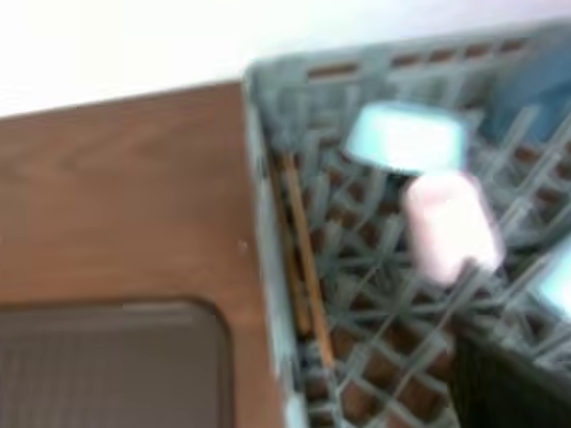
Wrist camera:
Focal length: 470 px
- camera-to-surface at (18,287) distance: 0.480 metres
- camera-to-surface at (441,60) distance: 0.561 metres
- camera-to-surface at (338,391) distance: 0.419 metres
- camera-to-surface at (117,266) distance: 0.497 metres
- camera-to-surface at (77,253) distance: 0.504 metres
